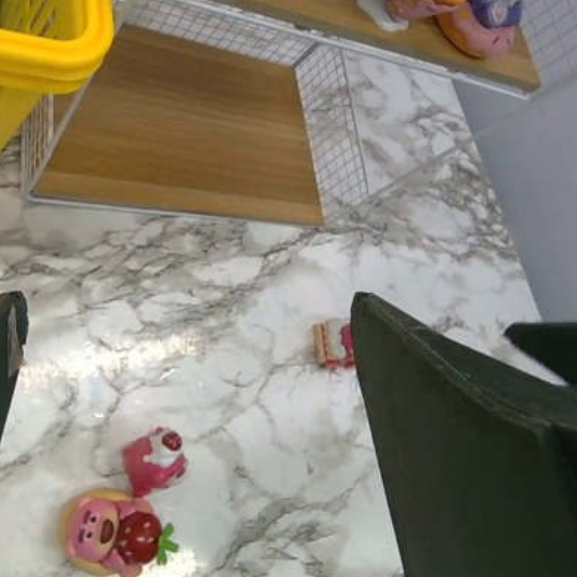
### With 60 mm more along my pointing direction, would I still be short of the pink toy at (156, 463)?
no

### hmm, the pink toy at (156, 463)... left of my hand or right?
left

